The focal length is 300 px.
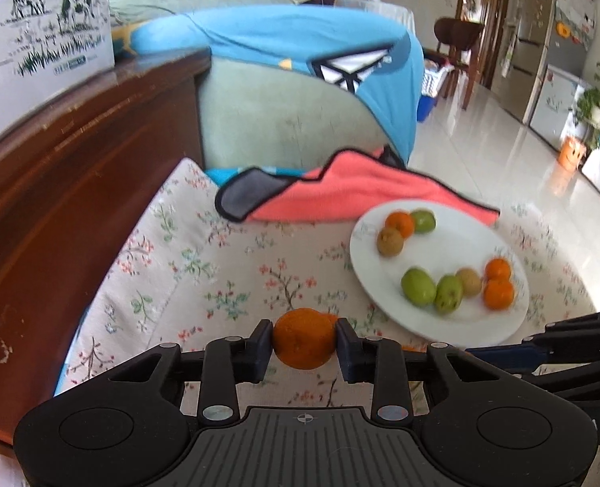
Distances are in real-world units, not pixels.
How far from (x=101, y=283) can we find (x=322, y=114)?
33.8 cm

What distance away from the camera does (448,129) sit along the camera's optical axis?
161.9 cm

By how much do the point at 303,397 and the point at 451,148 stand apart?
5.113ft

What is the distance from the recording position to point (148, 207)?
0.28 meters

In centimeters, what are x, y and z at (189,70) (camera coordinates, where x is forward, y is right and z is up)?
(29.4, -13.2, 20.7)

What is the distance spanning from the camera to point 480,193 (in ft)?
3.51

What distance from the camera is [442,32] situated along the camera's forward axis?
2001 millimetres

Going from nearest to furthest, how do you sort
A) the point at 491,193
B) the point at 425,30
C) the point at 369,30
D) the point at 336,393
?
the point at 336,393 → the point at 369,30 → the point at 491,193 → the point at 425,30

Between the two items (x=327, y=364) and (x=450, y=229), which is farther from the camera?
(x=450, y=229)

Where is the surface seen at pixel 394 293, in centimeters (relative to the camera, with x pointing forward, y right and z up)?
(25.2, 8.3, -4.4)

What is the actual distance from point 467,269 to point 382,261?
8.6 cm

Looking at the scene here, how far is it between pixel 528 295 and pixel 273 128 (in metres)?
0.39

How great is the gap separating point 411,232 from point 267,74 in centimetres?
27.4

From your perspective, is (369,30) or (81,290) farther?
(369,30)

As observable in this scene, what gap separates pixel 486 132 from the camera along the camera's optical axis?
172.2cm

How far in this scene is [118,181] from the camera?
23.5 cm

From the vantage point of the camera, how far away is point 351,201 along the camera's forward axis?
1.118 ft

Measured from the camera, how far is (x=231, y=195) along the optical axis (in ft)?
1.14

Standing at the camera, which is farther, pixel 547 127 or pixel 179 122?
pixel 547 127

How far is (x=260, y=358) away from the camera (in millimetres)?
107

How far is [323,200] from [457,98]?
2767mm

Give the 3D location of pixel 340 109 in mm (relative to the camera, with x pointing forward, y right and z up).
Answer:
(374, 54, 183)

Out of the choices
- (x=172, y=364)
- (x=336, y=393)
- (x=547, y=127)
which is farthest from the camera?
(x=547, y=127)
